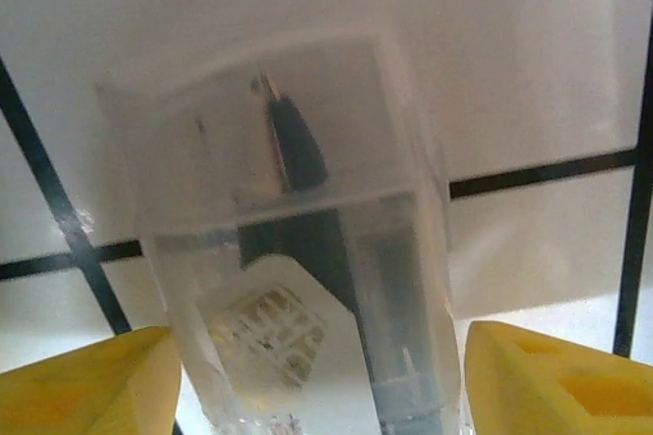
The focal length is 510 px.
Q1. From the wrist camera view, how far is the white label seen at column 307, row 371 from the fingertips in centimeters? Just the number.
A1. 0.9

